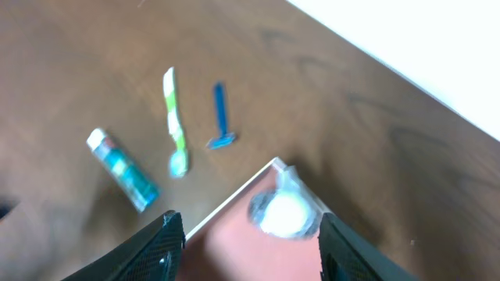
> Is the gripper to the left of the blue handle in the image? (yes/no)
no
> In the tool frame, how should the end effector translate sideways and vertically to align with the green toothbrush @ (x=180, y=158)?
10.8 centimetres to the left, 12.2 centimetres down
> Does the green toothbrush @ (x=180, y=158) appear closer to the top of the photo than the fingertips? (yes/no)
yes
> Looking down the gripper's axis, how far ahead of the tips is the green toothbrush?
27.7 centimetres
